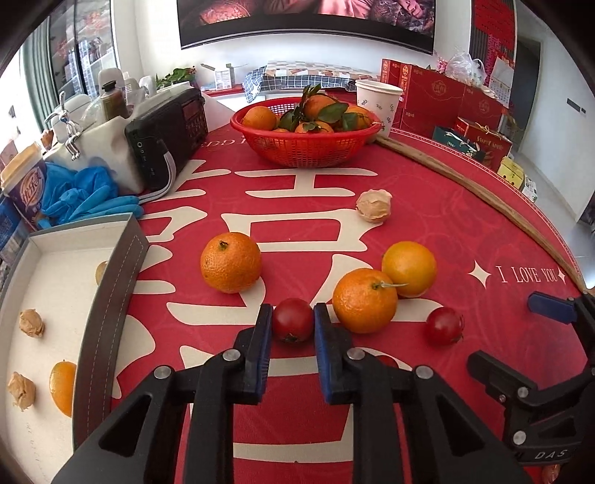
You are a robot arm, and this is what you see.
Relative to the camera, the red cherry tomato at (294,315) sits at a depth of 10.6 centimeters.
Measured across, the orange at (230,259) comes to 3.6 centimeters.
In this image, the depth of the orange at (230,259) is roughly 12.1 centimeters.
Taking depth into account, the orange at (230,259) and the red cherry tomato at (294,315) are 4.5 centimeters apart.
